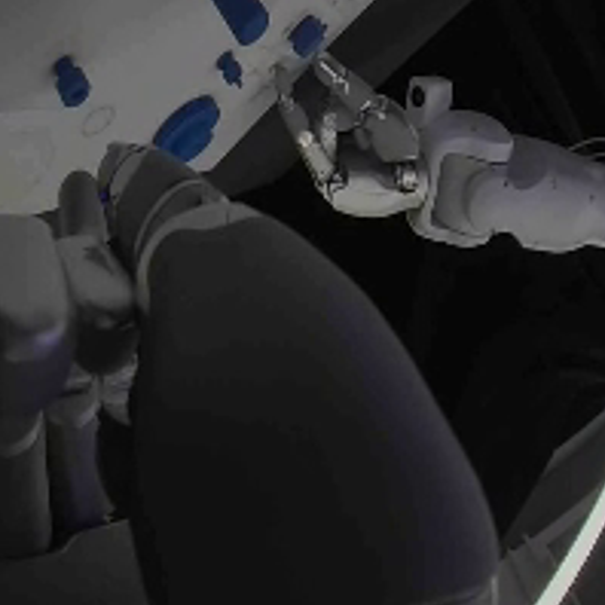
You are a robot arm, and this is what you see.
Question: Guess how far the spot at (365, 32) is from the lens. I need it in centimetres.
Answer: Approximately 41.2 centimetres.

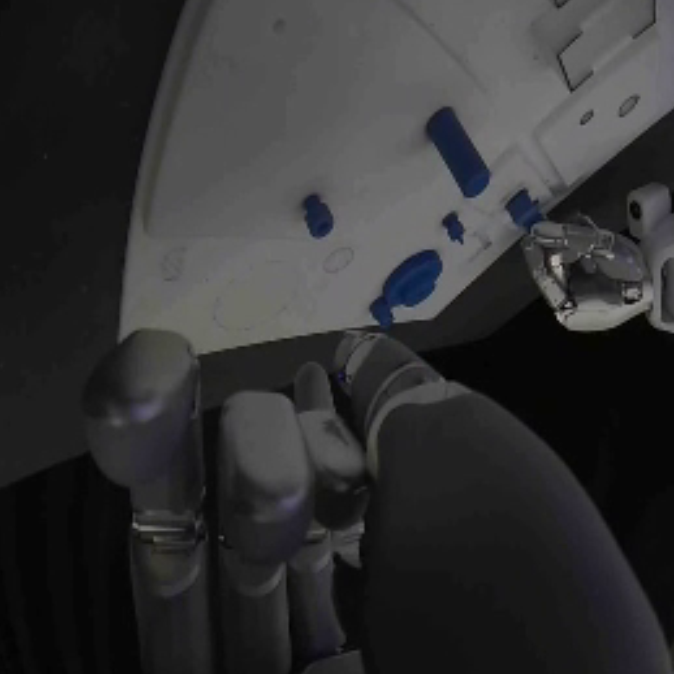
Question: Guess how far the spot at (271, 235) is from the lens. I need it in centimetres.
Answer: Approximately 17.3 centimetres.

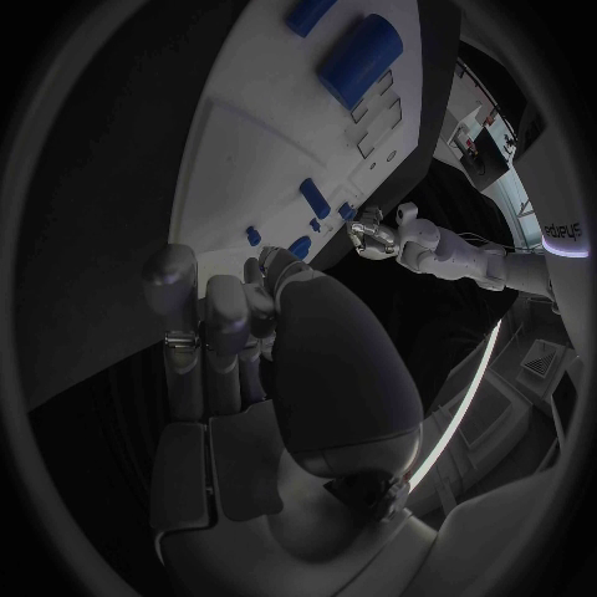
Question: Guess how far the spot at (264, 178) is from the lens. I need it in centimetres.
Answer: Approximately 12.3 centimetres.

